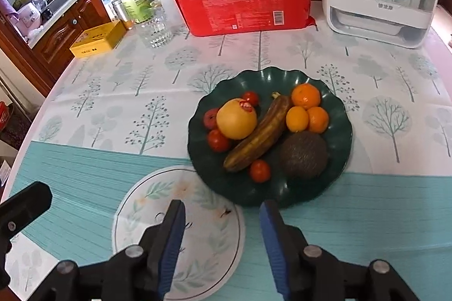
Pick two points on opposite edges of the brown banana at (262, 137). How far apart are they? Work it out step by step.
True size ≈ 3.2 cm
Edge pixels: (254, 130), (272, 146)
Size in the image = sqrt((272 - 254)^2 + (146 - 130)^2) = 24 px
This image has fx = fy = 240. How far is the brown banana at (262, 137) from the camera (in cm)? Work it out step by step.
Depth = focal length * true size / size in the image = 240 * 3.2 / 24 = 32.0 cm
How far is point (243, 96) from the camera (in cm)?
37.5
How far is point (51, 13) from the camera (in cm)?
111.1
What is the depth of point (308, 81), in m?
0.36
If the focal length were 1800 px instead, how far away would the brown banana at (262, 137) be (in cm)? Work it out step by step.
Depth = focal length * true size / size in the image = 1800 * 3.2 / 24 = 240.0 cm
